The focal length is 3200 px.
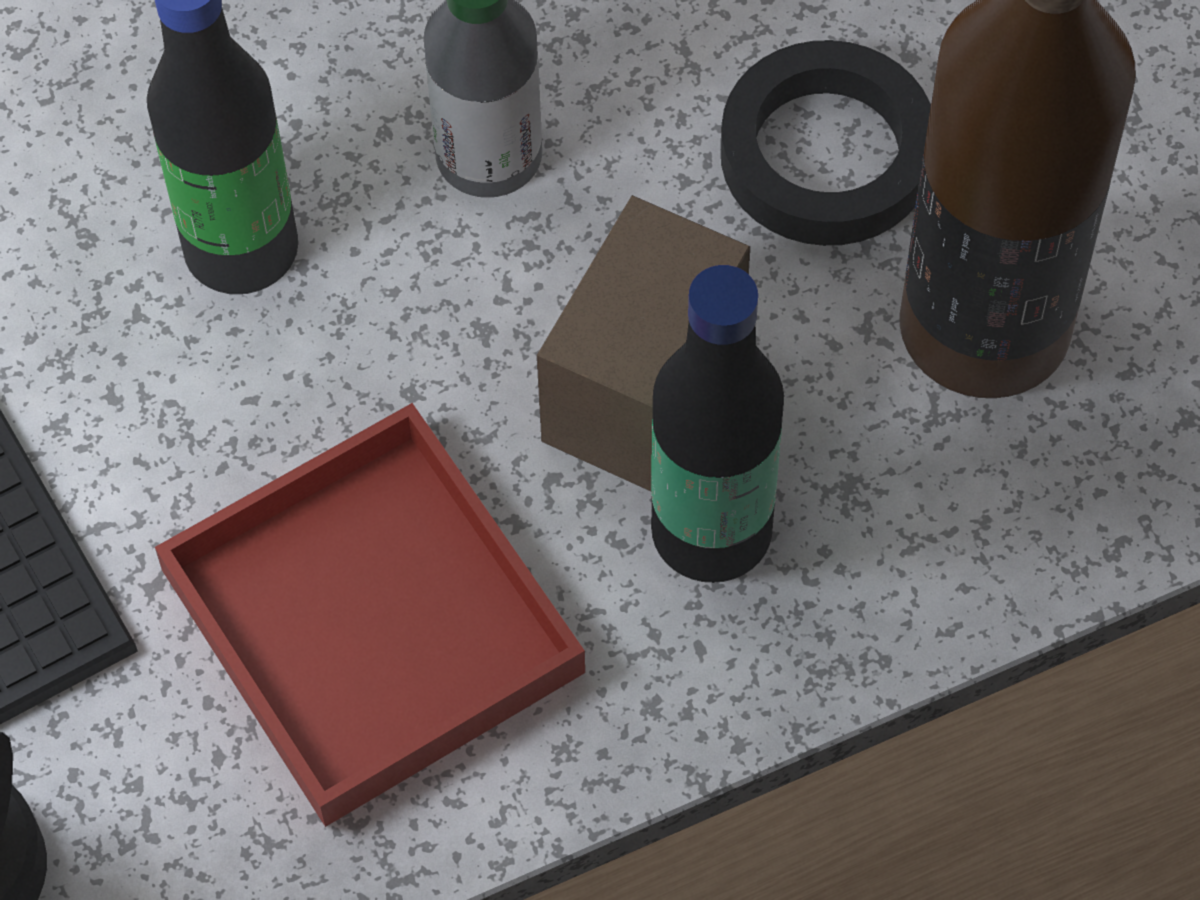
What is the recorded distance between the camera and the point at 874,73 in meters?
1.675

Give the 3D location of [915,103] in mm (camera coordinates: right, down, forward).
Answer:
(164, -180, 1666)

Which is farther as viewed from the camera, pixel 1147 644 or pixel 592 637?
pixel 1147 644

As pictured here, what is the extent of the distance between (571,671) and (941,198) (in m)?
0.286

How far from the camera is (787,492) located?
159.1 cm

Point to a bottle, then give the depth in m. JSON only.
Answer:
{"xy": [716, 436], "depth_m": 1.438}

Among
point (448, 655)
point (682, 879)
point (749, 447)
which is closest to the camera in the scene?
point (749, 447)

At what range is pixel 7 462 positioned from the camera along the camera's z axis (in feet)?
5.196

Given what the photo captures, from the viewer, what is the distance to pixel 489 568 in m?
1.570

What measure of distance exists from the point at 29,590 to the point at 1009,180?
51.1 centimetres

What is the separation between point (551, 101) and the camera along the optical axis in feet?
5.569

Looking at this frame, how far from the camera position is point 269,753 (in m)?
1.531

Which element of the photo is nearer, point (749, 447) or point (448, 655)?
point (749, 447)

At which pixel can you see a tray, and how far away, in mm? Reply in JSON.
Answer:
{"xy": [370, 612], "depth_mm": 1560}

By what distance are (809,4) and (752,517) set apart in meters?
0.344

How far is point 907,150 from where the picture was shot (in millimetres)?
1653

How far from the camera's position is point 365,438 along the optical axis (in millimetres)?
1576

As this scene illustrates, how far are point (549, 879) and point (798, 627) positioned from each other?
0.567 feet

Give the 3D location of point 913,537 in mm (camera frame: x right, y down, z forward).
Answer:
(155, 43, 1579)
